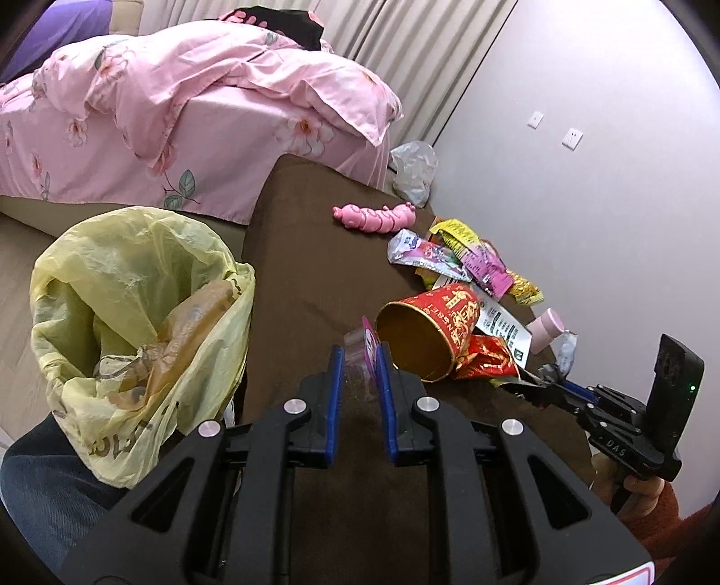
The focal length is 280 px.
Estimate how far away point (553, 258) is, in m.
0.819
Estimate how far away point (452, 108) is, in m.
1.810
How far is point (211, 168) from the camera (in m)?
0.454
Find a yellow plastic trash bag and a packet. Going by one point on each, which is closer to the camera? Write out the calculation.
Yellow plastic trash bag: pixel (141, 299), depth ~ 20.9 cm
Packet: pixel (408, 248), depth ~ 32.5 cm
Comparison: 20.9 < 32.5
Closer: yellow plastic trash bag
